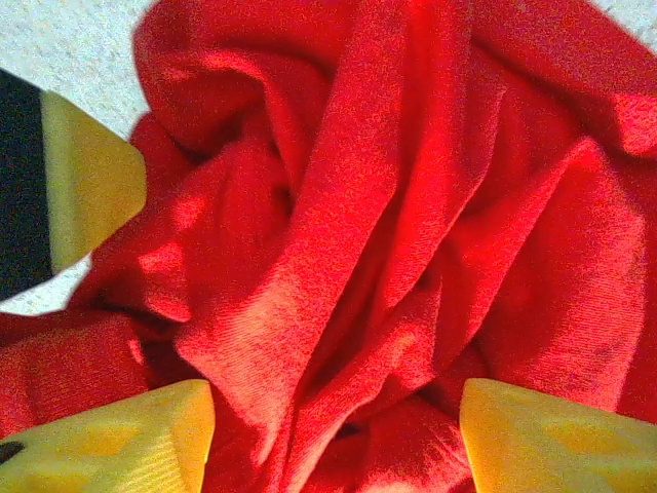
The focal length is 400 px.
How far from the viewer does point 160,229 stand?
117 mm

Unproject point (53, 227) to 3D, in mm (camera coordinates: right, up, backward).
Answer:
(-54, 5, -78)

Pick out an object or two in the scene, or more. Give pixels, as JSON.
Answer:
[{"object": "cloth", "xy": [359, 248]}]

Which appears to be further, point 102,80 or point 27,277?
point 102,80

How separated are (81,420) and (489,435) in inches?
3.02

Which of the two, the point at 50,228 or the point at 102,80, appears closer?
the point at 50,228

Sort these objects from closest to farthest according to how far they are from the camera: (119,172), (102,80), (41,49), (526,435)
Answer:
(526,435) → (119,172) → (102,80) → (41,49)

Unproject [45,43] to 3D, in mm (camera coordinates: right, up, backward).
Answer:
(-201, 146, -281)

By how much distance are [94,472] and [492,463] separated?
69 millimetres

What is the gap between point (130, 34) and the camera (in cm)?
26.1

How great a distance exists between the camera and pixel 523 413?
0.072 meters

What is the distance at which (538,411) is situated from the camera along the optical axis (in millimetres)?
73

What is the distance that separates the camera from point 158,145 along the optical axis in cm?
14.4

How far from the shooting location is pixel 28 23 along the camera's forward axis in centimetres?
29.0

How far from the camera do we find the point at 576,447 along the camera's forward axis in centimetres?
7.2

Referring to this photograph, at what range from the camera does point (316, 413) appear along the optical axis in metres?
0.107

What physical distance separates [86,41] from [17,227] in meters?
0.264
